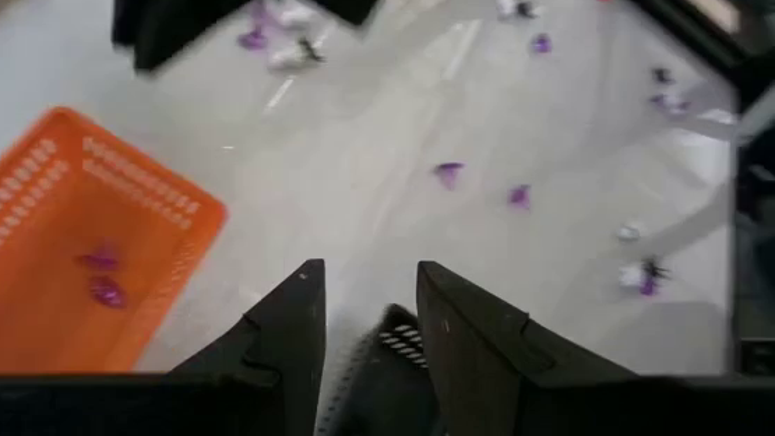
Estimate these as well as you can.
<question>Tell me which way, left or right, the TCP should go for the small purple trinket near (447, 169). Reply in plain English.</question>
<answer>To grasp the small purple trinket near (447, 169), the jaws have to slide right.</answer>
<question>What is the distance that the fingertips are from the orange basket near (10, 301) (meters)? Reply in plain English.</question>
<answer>Distance from the fingertips to the orange basket near (10, 301): 0.250 meters.</answer>
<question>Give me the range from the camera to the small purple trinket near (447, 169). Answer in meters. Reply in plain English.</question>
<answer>The camera is separated from the small purple trinket near (447, 169) by 0.408 meters.</answer>
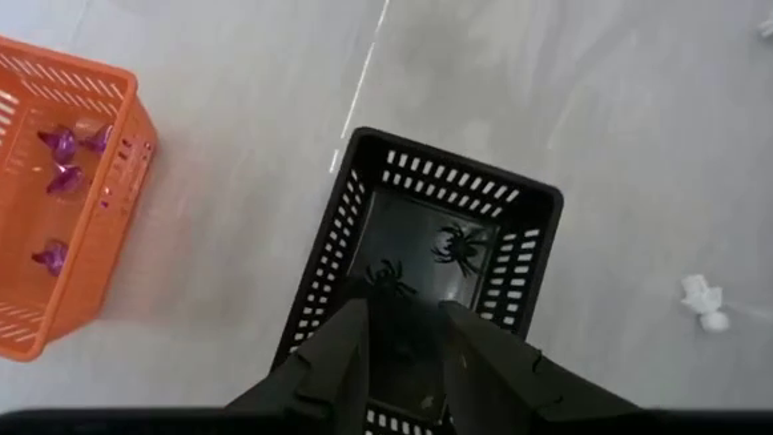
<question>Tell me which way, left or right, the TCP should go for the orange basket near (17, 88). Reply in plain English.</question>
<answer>To grasp the orange basket near (17, 88), the jaws have to slide left.</answer>
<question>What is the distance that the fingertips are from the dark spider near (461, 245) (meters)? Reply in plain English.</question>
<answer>Distance from the fingertips to the dark spider near (461, 245): 0.162 meters.</answer>
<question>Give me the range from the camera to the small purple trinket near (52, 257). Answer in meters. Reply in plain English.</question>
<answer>The camera is separated from the small purple trinket near (52, 257) by 0.261 meters.</answer>
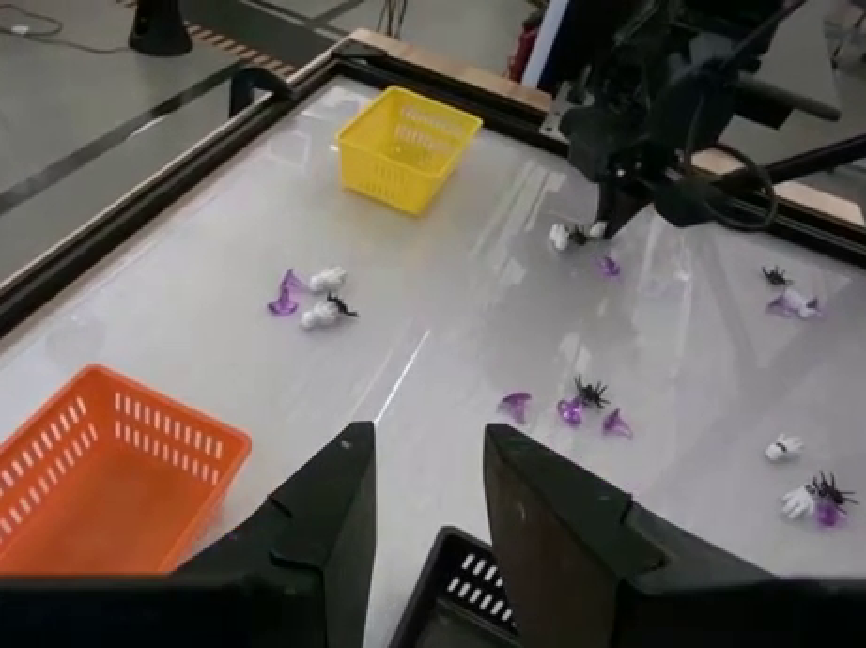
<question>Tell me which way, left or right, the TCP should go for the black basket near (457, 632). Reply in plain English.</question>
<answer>To grasp the black basket near (457, 632), the jaws have to slide right.</answer>
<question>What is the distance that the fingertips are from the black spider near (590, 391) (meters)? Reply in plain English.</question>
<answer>Distance from the fingertips to the black spider near (590, 391): 0.422 meters.</answer>
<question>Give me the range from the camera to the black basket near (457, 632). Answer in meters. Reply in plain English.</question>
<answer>The camera is separated from the black basket near (457, 632) by 0.350 meters.</answer>
